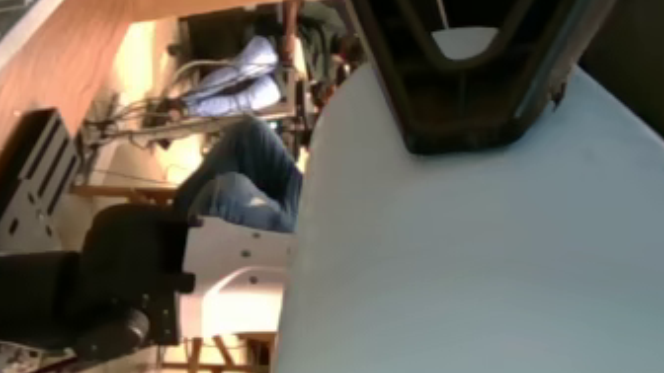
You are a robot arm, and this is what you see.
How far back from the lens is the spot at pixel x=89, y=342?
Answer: About 36.8 cm
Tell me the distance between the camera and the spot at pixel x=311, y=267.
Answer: About 9.4 cm
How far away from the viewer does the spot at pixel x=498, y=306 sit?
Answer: About 7.2 cm
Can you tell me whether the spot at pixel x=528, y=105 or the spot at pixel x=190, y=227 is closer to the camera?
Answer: The spot at pixel x=528, y=105
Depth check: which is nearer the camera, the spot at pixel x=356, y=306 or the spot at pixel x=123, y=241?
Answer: The spot at pixel x=356, y=306
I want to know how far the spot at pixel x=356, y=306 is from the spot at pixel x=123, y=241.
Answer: About 32.3 cm
